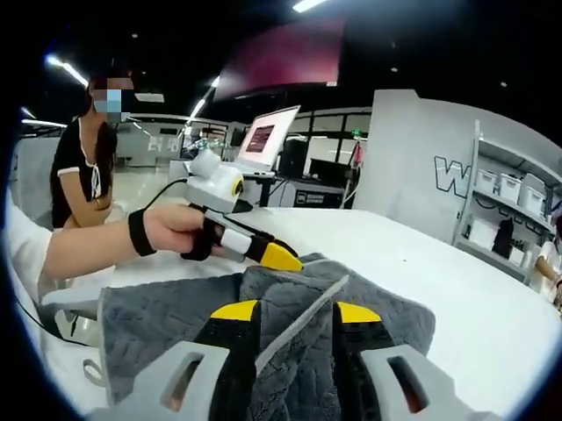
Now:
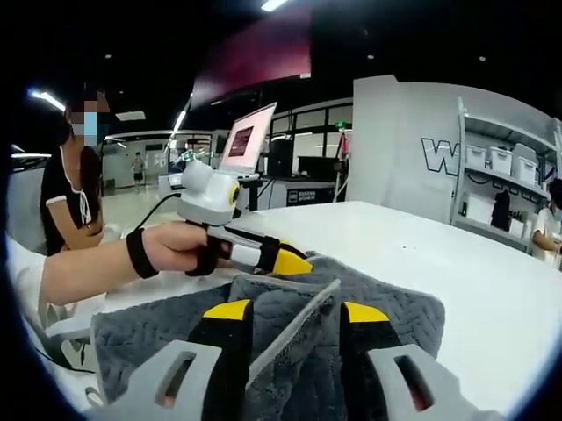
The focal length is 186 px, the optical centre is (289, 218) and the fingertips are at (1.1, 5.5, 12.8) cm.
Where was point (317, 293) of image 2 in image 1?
[326, 289]
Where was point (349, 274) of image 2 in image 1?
[351, 277]
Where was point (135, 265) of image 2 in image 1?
[135, 243]
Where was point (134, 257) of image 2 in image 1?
[134, 236]
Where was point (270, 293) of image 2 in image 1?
[281, 284]
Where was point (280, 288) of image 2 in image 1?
[291, 281]
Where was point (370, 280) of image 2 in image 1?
[370, 285]
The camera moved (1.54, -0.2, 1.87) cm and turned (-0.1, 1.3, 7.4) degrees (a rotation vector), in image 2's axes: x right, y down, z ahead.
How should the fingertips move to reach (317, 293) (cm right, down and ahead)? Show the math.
Same point in image 1: (326, 289)
Lens distortion: too large to triangulate
Depth ~ 15.4 cm
Right of the camera ~ 2.5 cm
Down from the camera ~ 6.7 cm
Offset = (right, down, depth) - fingertips = (2.5, 6.7, 15.4) - (1.1, 5.5, 12.8) = (1.4, 1.2, 2.6) cm
Would the fingertips close on that exact spot? no
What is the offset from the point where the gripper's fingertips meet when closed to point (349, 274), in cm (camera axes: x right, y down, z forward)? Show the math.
Same point in image 1: (351, 277)
Lens distortion: small
With the camera's turn undone = (351, 277) rotated by (0.1, -1.3, -7.4) degrees = (353, 268)
Parallax in y = 268 - 274 = -6 px, too small to triangulate
Depth ~ 23.8 cm
Right of the camera ~ 8.2 cm
Down from the camera ~ 7.7 cm
Offset = (right, down, depth) - fingertips = (8.2, 7.7, 23.8) - (1.1, 5.5, 12.8) = (7.1, 2.2, 11.0) cm
Would the fingertips close on that exact spot? no
